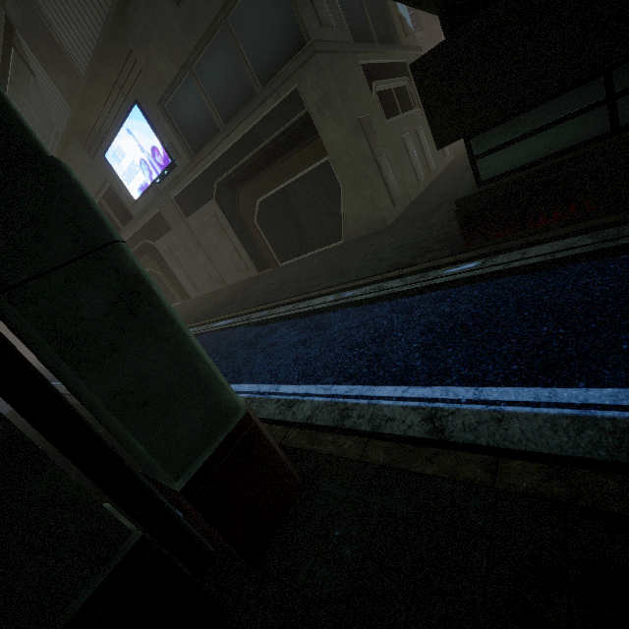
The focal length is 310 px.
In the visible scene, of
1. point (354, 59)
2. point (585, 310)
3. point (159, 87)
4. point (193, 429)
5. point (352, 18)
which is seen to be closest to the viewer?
point (193, 429)

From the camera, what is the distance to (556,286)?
13.6 feet

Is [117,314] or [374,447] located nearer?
[117,314]

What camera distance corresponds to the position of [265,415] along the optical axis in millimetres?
4922

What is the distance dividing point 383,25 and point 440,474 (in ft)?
64.4

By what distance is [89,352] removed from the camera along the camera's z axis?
2.14 metres

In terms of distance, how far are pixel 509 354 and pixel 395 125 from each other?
44.5ft

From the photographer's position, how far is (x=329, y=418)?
411 cm

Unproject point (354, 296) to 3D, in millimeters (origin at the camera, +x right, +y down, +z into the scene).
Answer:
(943, -431, 7453)

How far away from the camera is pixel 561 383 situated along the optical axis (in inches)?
115

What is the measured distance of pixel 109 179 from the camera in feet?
64.2

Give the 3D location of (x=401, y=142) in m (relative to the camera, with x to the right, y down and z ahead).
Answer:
(3.87, -7.64, 14.01)

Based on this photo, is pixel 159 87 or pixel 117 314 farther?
pixel 159 87

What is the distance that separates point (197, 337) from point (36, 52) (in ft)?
61.5

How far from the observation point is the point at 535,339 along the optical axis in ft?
11.6

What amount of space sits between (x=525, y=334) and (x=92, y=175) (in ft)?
83.0

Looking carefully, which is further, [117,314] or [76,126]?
[76,126]

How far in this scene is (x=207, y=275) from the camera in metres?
19.8

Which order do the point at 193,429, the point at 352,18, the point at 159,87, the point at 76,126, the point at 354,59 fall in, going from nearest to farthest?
1. the point at 193,429
2. the point at 354,59
3. the point at 352,18
4. the point at 159,87
5. the point at 76,126

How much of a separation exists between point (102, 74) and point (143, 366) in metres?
19.9

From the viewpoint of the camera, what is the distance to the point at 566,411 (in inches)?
105

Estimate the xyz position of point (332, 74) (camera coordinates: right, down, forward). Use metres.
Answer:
(0.61, -8.04, 10.52)

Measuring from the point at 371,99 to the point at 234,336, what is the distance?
35.2 ft
